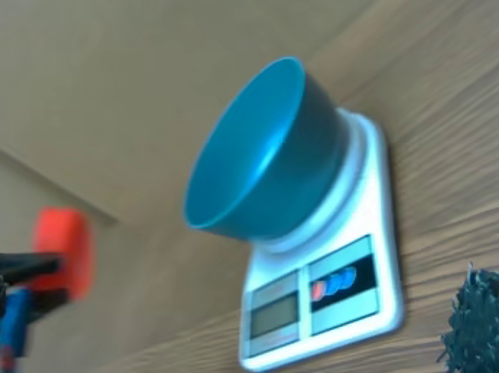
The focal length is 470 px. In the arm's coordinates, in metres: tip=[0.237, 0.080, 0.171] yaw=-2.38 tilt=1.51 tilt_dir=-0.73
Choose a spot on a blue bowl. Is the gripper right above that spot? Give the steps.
Blue bowl: at (276, 104)
Spot straight below the gripper: below the picture
Error right in the picture ≈ -0.087 m
Error up in the picture ≈ 0.351 m
Picture right, in the arm's axes = (cos(yaw), sin(yaw)) = (cos(-2.38), sin(-2.38)) = (-0.724, -0.690)
Picture up, in the arm's axes = (-sin(yaw), cos(yaw)) = (0.690, -0.724)
Move = error right * picture right + error up * picture up = -0.087 * (-0.724, -0.690) + 0.351 * (0.690, -0.724) = (0.305, -0.194) m
Target = tip + move = (0.237, 0.080) + (0.305, -0.194) = (0.542, -0.114) m
Distance to move = sqrt(0.305^2 + (-0.194)^2) = 0.361 m
Lined up (within 0.02 m)? 0.361 >= 0.02, so no
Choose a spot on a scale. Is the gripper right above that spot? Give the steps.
Scale: at (320, 288)
Spot straight below the gripper: below the picture
Error right in the picture ≈ -0.116 m
Error up in the picture ≈ 0.169 m
Picture right, in the arm's axes = (cos(yaw), sin(yaw)) = (cos(-2.38), sin(-2.38)) = (-0.724, -0.690)
Picture up, in the arm's axes = (-sin(yaw), cos(yaw)) = (0.690, -0.724)
Move = error right * picture right + error up * picture up = -0.116 * (-0.724, -0.690) + 0.169 * (0.690, -0.724) = (0.201, -0.042) m
Target = tip + move = (0.237, 0.080) + (0.201, -0.042) = (0.438, 0.038) m
Distance to move = sqrt(0.201^2 + (-0.042)^2) = 0.205 m
Lined up (within 0.02 m)? 0.205 >= 0.02, so no
